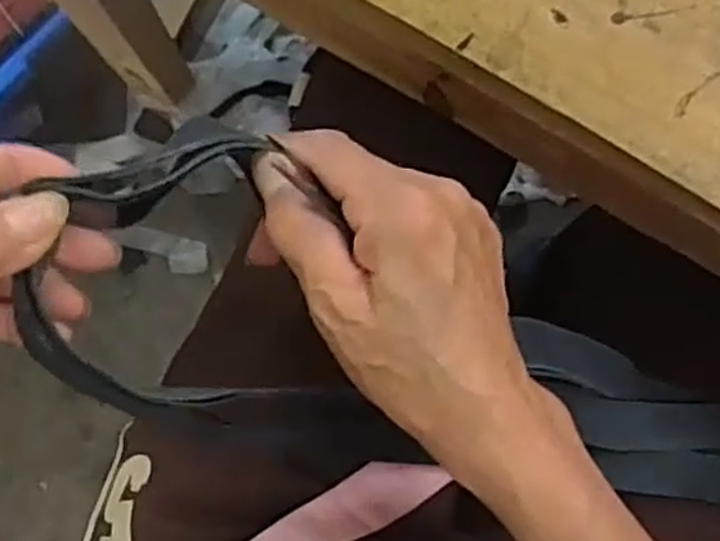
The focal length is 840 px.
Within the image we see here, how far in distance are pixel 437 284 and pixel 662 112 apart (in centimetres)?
13.0

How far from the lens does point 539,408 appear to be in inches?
11.23

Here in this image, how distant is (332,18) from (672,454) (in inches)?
11.18

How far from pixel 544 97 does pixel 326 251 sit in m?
0.11

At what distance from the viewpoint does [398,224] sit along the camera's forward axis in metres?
0.27

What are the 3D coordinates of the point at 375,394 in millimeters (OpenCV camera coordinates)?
(5, 42, 279)

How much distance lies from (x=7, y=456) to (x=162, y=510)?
25.70 inches

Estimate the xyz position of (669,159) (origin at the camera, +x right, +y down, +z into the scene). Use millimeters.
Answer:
(119, -42, 331)

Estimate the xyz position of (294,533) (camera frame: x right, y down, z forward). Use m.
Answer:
(-0.030, 0.120, 0.373)

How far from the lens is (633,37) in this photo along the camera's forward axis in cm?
33.3

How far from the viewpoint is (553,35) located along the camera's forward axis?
332 mm

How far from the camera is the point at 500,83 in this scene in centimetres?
33.2

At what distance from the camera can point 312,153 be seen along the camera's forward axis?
11.32 inches

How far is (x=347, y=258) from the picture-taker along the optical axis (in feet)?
0.91

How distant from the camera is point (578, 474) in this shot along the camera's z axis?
28.0 cm

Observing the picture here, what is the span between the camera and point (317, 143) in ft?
0.95
